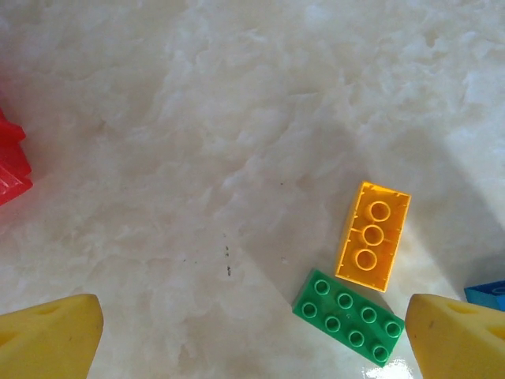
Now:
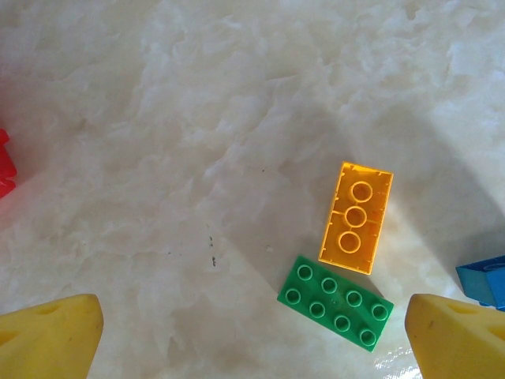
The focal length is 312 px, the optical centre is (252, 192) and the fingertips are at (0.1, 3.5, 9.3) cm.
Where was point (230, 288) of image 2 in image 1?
[244, 298]
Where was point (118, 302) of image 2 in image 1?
[130, 307]
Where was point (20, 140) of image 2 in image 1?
[36, 138]
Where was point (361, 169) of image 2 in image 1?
[380, 189]
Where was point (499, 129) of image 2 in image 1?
out of view
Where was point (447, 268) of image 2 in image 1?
[456, 288]
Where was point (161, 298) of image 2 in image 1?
[174, 304]
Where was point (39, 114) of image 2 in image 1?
[57, 113]
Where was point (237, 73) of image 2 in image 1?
[260, 86]
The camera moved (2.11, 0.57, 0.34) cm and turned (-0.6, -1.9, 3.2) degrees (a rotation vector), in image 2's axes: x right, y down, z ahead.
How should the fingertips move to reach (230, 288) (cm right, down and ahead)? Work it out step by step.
Match in image 1: (244, 298)
Lens distortion: small
Corrected for the turn = (244, 298) rotated by (0.6, 1.9, -3.2) degrees = (260, 294)
Parallax in x = 260 − 230 = 30 px
Pixels from centre = 260 − 252 = 8 px
Depth = (focal length × move right − pixels from centre × move ahead) ÷ parallax = (312 × 2.11 − 8 × 0.34) ÷ 30 = (658.32 − 2.72) ÷ 30 = 655.6 ÷ 30 = 21.9 cm
Right of the camera = (x − centre x) × depth ÷ focal length = (230 − 252) × 21.9 ÷ 312 = -1.5 cm
Down from the camera = (y − centre y) × depth ÷ focal length = (288 − 192) × 21.9 ÷ 312 = 6.7 cm
From the fingertips = (right, down, depth) − fingertips = (-1.5, 6.7, 21.9) − (0.1, 3.5, 9.3) = (-1.6, 3.2, 12.6) cm
Between the fingers? no
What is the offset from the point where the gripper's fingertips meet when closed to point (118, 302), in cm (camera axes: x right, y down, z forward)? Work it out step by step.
Match in image 1: (130, 307)
Lens distortion: small
Corrected for the turn = (130, 307) rotated by (0.6, 1.9, -3.2) degrees = (149, 308)
Parallax in x = 149 − 118 = 31 px
Pixels from centre = 149 − 252 = -103 px
Depth = (focal length × move right − pixels from centre × move ahead) ÷ parallax = (312 × 2.11 − (-103) × 0.34) ÷ 31 = (658.32 − (-35.02)) ÷ 31 = 693.34 ÷ 31 = 22.4 cm
Right of the camera = (x − centre x) × depth ÷ focal length = (118 − 252) × 22.4 ÷ 312 = -9.6 cm
Down from the camera = (y − centre y) × depth ÷ focal length = (302 − 192) × 22.4 ÷ 312 = 7.9 cm
From the fingertips = (right, down, depth) − fingertips = (-9.6, 7.9, 22.4) − (0.1, 3.5, 9.3) = (-9.7, 4.4, 13.1) cm
Between the fingers? no
